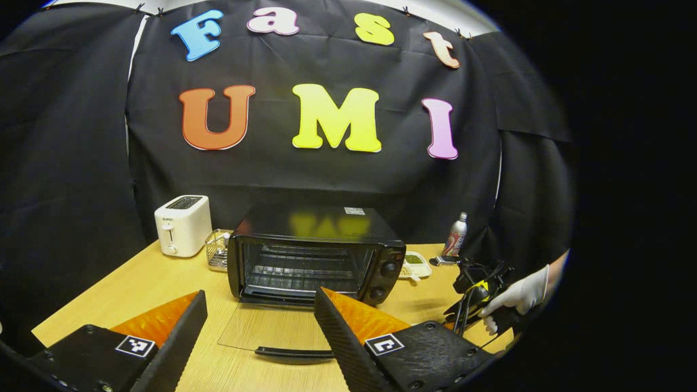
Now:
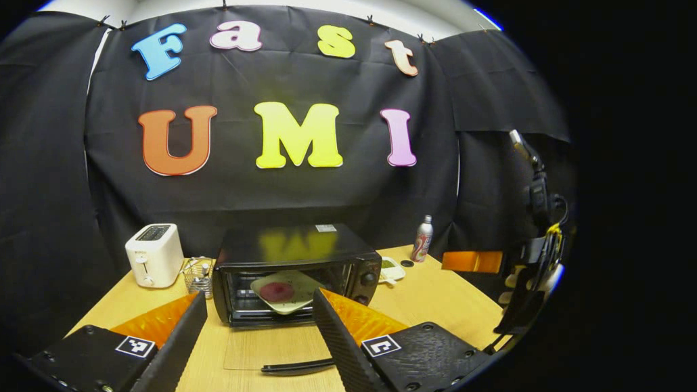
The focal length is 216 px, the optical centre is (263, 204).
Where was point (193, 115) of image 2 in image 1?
[232, 94]
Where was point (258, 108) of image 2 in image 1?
[296, 89]
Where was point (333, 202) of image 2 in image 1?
[369, 188]
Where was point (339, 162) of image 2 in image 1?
[377, 148]
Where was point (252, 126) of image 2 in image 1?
[290, 106]
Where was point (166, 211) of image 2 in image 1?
[202, 184]
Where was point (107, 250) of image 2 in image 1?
[139, 219]
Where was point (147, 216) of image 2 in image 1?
[183, 188]
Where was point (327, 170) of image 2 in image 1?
[364, 154]
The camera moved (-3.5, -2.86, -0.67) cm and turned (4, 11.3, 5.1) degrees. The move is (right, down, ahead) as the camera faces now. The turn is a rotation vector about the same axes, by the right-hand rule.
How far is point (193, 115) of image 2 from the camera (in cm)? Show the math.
Same point in image 1: (232, 94)
Lens distortion: too large to triangulate
Depth ≈ 69.7 cm
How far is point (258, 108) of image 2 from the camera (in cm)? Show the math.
Same point in image 1: (296, 89)
Lens distortion: too large to triangulate
Depth ≈ 71.7 cm
